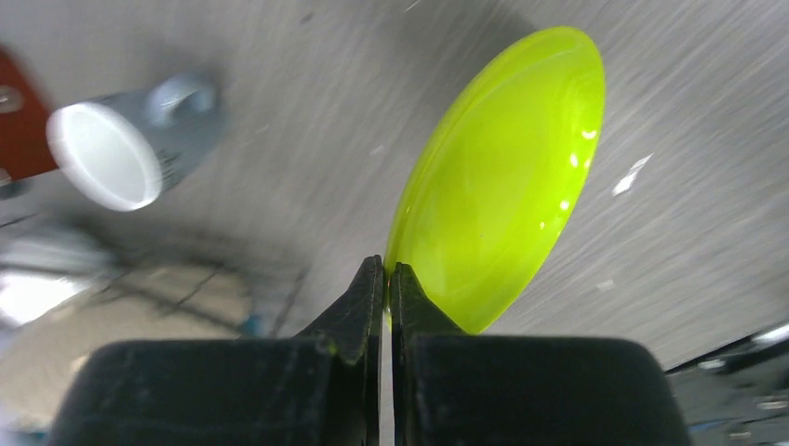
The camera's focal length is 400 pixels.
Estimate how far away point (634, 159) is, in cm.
24.3
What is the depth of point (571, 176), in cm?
18.7
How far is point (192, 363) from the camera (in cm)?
3.3
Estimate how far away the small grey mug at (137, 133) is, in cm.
23.6
